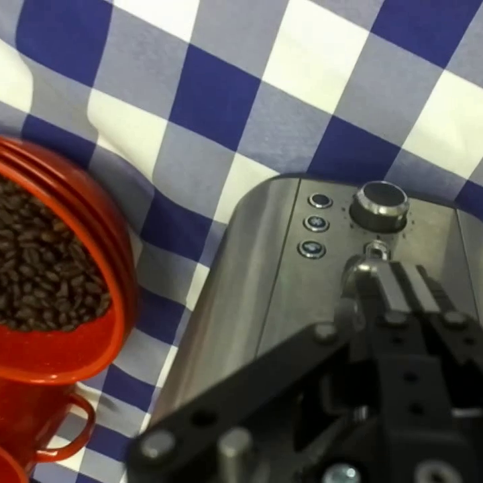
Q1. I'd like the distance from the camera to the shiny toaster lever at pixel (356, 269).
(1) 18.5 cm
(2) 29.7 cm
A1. (1)

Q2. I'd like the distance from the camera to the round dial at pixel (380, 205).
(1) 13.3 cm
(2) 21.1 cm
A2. (2)

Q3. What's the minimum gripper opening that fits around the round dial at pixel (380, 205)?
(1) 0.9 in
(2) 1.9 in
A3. (1)

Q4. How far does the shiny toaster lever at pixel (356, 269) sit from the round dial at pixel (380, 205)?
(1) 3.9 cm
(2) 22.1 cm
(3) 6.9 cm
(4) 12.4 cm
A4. (1)

